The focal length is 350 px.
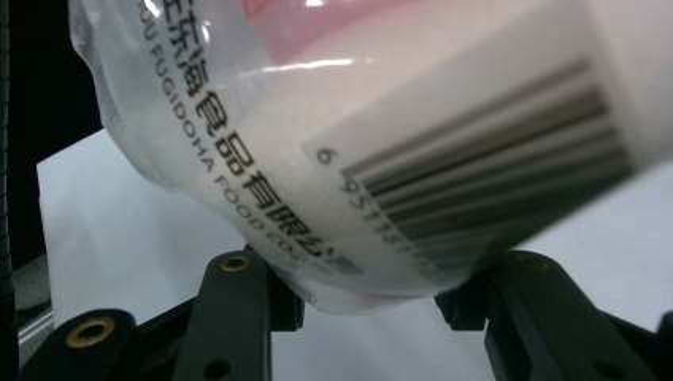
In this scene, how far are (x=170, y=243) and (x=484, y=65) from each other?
220 millimetres

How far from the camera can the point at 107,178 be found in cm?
27.7

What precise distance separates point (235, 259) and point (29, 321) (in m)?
1.297

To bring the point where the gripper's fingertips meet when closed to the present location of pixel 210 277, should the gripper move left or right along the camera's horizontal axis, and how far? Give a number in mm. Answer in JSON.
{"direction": "left", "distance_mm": 34}

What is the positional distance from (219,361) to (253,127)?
3.5cm

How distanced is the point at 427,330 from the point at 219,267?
0.351 feet

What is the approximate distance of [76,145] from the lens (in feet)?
1.054

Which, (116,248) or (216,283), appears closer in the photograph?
(216,283)

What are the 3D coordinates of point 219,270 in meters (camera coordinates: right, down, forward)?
(-0.024, 0.017, 0.072)

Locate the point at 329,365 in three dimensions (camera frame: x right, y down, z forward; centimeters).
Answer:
(-0.3, 7.5, 14.7)

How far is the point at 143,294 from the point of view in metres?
0.195

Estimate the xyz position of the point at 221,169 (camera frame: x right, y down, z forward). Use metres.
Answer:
(-0.018, -0.003, 0.055)

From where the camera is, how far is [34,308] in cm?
100.8

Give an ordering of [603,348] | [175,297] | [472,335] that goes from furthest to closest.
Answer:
[175,297]
[472,335]
[603,348]

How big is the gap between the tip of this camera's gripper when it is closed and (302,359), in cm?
8.2

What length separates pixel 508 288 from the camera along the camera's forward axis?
67 millimetres

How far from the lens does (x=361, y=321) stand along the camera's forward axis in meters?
0.156

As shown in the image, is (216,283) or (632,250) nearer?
(216,283)

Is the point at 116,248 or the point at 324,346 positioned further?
the point at 116,248

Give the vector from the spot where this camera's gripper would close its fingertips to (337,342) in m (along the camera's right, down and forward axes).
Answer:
(-0.008, 0.061, 0.040)

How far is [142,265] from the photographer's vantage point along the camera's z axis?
0.209 meters

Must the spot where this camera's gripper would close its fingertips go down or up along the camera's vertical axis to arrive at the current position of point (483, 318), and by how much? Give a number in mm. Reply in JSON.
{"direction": "down", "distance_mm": 23}

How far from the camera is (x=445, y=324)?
147mm

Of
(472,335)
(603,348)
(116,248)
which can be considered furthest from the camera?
(116,248)

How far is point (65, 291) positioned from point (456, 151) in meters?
0.255

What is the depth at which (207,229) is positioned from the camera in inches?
8.55

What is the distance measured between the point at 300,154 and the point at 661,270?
6.75 inches
